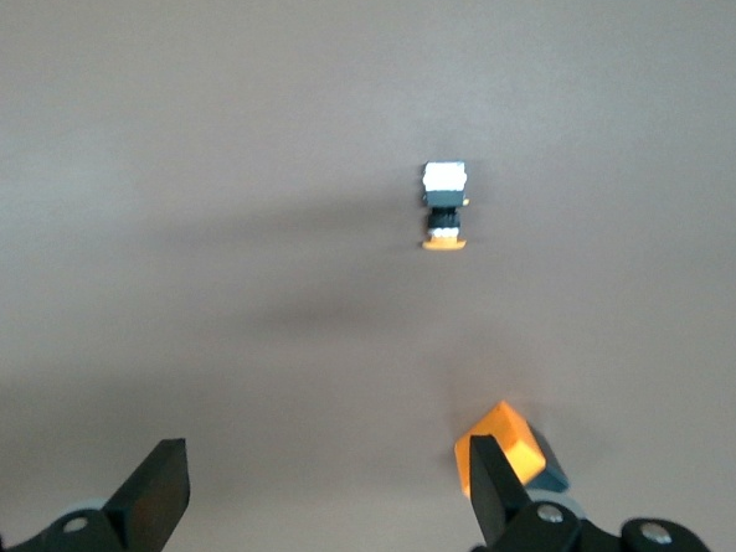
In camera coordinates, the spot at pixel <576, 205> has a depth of 44.8 cm.
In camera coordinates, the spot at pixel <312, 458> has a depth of 52.4 cm.
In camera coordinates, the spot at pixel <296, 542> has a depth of 55.0 cm.
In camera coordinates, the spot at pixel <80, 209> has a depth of 47.7 cm.
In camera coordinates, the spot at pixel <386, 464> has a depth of 52.0 cm.
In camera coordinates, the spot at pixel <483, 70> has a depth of 42.6 cm.
